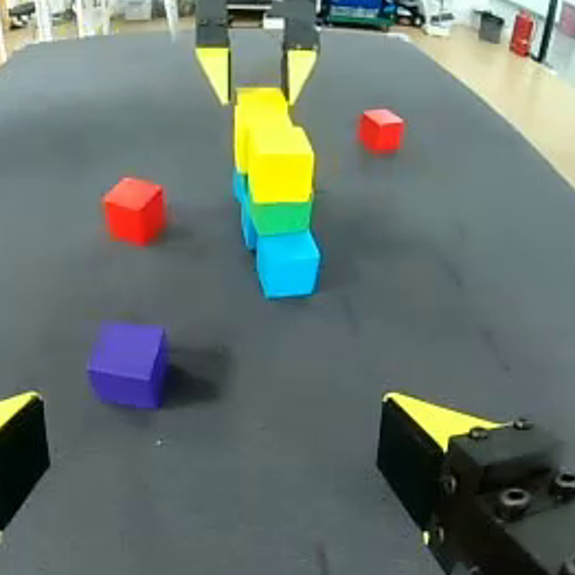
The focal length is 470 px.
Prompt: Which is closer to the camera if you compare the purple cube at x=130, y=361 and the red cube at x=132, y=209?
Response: The purple cube.

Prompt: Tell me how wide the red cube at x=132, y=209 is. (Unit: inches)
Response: ~1.6 inches.

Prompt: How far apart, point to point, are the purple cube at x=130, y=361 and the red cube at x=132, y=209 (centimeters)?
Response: ~11.6 centimeters.

